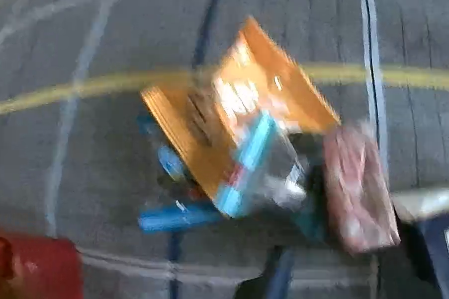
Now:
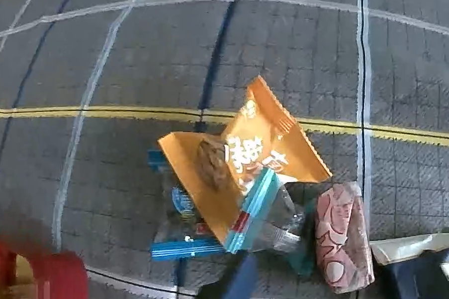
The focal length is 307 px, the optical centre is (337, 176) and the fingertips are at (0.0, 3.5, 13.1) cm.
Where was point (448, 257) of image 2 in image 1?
out of view
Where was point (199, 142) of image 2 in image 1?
[186, 93]
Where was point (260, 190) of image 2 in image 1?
[256, 139]
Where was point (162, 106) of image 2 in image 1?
[153, 73]
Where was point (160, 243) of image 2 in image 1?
[152, 215]
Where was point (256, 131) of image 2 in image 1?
[251, 78]
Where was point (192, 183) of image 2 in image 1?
[181, 140]
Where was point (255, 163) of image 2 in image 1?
[251, 112]
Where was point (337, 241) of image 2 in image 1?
[351, 193]
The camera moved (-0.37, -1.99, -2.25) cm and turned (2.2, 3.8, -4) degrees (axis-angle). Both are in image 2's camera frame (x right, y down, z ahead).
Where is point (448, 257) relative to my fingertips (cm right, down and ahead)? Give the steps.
Match in image 1: out of view, so can't triangulate
Estimated depth: about 16.4 cm
Right of the camera: about 6.4 cm
Down from the camera: about 4.6 cm
From the fingertips = (right, down, depth) - fingertips = (6.4, 4.6, 16.4) - (0.0, 3.5, 13.1) = (6.4, 1.1, 3.3) cm
If I closed now, would that point be between the fingertips? no
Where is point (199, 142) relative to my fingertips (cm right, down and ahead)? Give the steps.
Match in image 1: (186, 93)
Lens distortion: too large to triangulate
Estimated depth: about 14.1 cm
Right of the camera: about -6.9 cm
Down from the camera: about -1.7 cm
From the fingertips = (right, down, depth) - fingertips = (-6.9, -1.7, 14.1) - (0.0, 3.5, 13.1) = (-6.9, -5.2, 1.0) cm
If I closed now, would that point be between the fingertips? no
